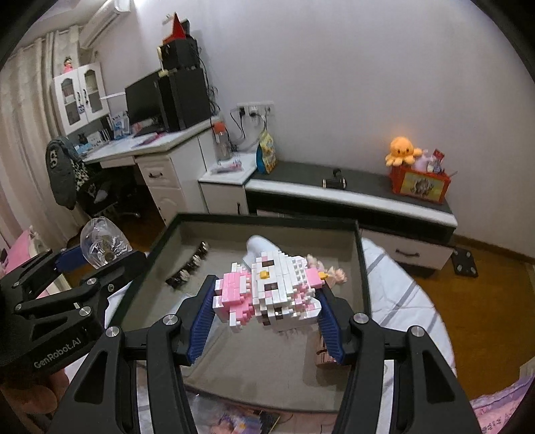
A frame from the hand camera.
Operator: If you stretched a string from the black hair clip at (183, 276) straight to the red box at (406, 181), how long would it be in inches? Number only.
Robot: 42.3
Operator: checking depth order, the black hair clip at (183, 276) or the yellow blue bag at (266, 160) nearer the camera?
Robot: black hair clip
